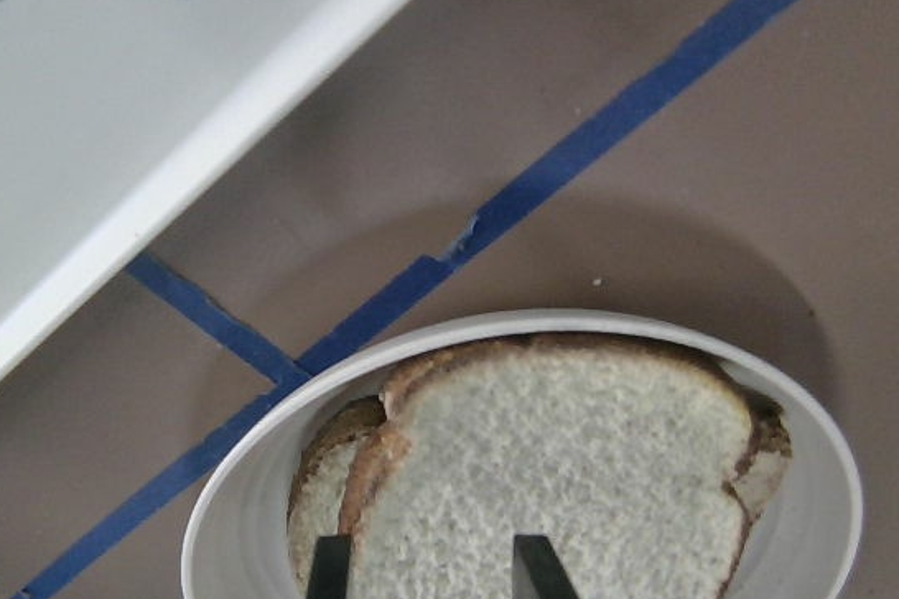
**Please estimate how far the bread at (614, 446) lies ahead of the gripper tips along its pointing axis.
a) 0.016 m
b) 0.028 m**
b

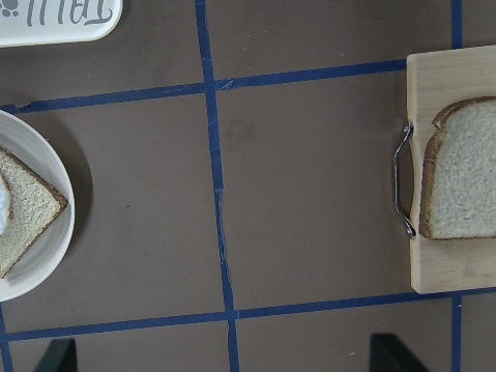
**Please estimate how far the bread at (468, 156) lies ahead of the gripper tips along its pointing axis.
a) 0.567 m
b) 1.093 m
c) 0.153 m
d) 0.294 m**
d

